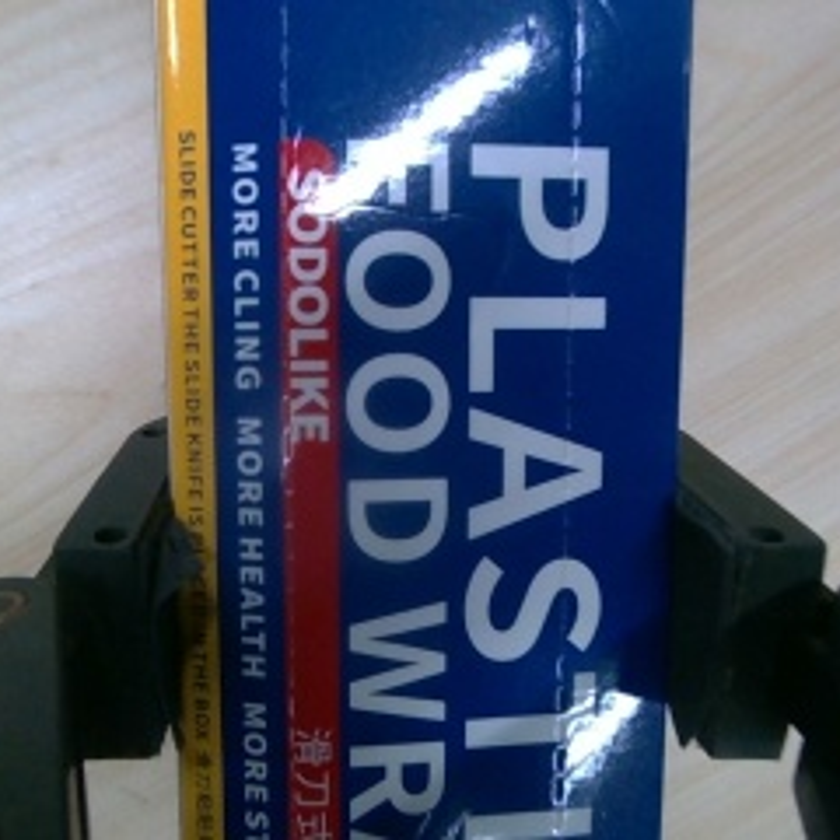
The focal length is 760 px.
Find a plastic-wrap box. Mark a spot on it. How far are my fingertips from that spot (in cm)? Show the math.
Where the fingertips would meet: at (390, 470), depth: about 11.4 cm
Plastic-wrap box: at (425, 148), depth: about 7.5 cm
Forward = object depth - fingertip depth = 7.5 - 11.4 = -3.9 cm
Right of the fingertips: about 0.0 cm
Down from the fingertips: about -3.4 cm
Total distance = sqrt(forward^2 + right^2 + down^2) = sqrt((-3.9)^2 + 0.0^2 + (-3.4)^2) = 5.2 cm
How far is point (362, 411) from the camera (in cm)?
7.8
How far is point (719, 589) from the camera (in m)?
0.075
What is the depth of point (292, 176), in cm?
7.4
